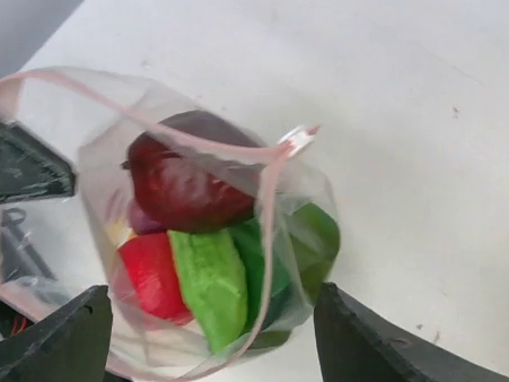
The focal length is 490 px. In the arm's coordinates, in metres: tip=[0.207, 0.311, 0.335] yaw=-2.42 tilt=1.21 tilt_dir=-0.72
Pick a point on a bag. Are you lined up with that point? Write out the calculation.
Bag: pixel (207, 206)
Going straight down, the gripper lands at: (330, 351)
Error right in the picture ≈ -0.038 m
Error up in the picture ≈ 0.068 m
Picture right, in the arm's axes = (cos(yaw), sin(yaw)) = (cos(-2.42), sin(-2.42)) = (-0.751, -0.661)
Picture up, in the arm's axes = (-sin(yaw), cos(yaw)) = (0.661, -0.751)
Move = error right × picture right + error up × picture up = -0.038 × (-0.751, -0.661) + 0.068 × (0.661, -0.751) = (0.073, -0.026) m
New position = tip + move = (0.207, 0.311) + (0.073, -0.026) = (0.280, 0.285) m
Length of the move = √(0.073² + (-0.026)²) = 0.077 m
Lined up (within 0.02 m)? 0.077 ≥ 0.02, so no
